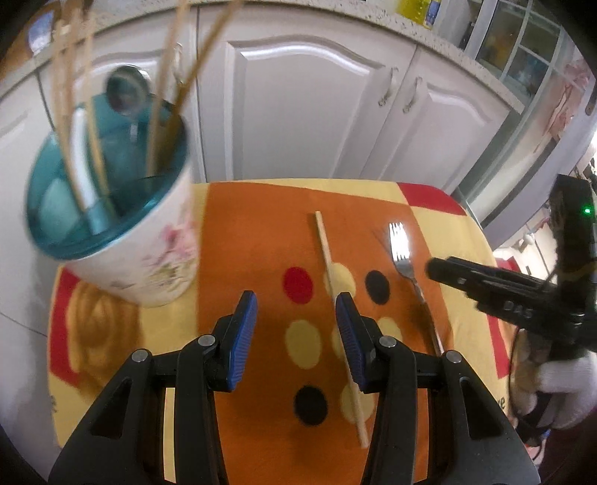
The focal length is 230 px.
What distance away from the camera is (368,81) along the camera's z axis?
0.39 metres

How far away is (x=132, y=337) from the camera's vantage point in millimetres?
150

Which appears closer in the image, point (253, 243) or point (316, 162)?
point (253, 243)

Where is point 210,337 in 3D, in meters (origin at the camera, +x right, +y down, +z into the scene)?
(-0.032, 0.036, 0.079)

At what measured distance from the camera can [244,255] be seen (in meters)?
0.21

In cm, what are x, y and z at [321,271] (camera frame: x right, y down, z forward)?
(2.5, 2.6, 21.7)

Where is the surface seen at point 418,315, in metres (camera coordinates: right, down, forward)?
(0.127, 0.074, 0.206)

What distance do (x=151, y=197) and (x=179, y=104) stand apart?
57 millimetres

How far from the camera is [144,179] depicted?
116 mm

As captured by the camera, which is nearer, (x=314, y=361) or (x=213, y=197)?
(x=314, y=361)

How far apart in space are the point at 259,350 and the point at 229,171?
0.52m

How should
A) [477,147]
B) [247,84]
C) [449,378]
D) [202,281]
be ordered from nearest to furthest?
[449,378] < [202,281] < [247,84] < [477,147]

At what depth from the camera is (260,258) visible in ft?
0.70

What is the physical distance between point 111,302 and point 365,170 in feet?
2.20

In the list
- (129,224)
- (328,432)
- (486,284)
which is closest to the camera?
(129,224)

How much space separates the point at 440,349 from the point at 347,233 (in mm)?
162

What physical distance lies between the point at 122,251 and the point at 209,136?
486 mm

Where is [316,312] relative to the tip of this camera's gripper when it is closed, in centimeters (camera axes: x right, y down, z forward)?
(1.9, 2.4, 6.4)

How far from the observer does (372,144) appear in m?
0.55

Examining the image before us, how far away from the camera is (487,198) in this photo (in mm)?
699

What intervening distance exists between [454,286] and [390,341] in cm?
11.8

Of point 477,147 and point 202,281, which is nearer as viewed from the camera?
point 202,281

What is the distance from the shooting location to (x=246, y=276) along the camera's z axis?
0.660 feet

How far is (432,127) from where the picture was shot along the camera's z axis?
49.7cm

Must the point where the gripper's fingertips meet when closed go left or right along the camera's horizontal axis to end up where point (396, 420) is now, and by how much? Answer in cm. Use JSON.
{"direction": "right", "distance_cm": 2.7}

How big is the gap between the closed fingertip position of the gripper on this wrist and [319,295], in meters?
0.08

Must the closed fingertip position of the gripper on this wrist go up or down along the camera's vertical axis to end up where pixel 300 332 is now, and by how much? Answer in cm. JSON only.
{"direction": "down", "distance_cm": 3.9}
